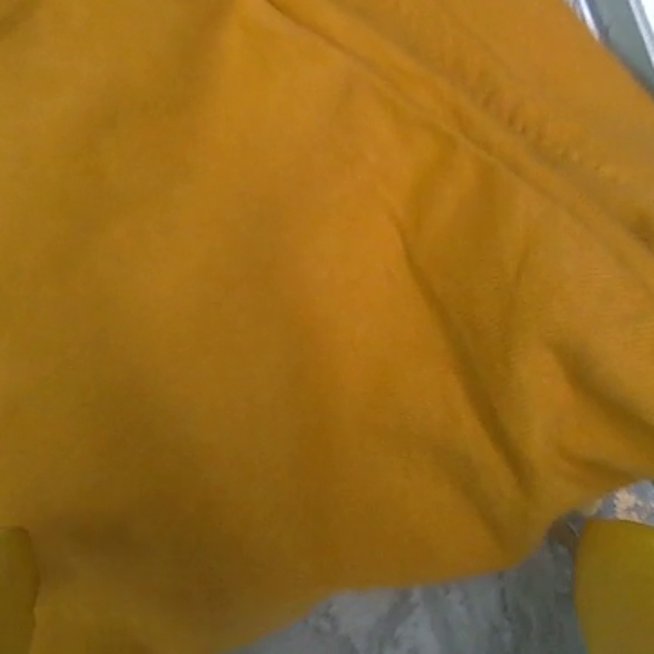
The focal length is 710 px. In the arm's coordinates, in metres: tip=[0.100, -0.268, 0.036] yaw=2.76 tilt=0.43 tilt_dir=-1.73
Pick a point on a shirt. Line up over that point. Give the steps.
Shirt: at (211, 263)
Where the gripper would land: (314, 517)
Offset right in the image ~ -0.017 m
Offset up in the image ~ 0.040 m
Image right, in the arm's axes = (cos(yaw), sin(yaw)) = (cos(2.76), sin(2.76)) = (-0.928, 0.372)
Image up, in the arm's axes = (-sin(yaw), cos(yaw)) = (-0.372, -0.928)
Move = offset right * image right + offset up * image up = -0.017 * (-0.928, 0.372) + 0.040 * (-0.372, -0.928) = (0.001, -0.043) m
Target = tip + move = (0.100, -0.268) + (0.001, -0.043) = (0.101, -0.311) m
Distance to move = sqrt(0.001**2 + (-0.043)**2) = 0.043 m
Already lined up (within 0.02 m)? 0.043 >= 0.02, so no
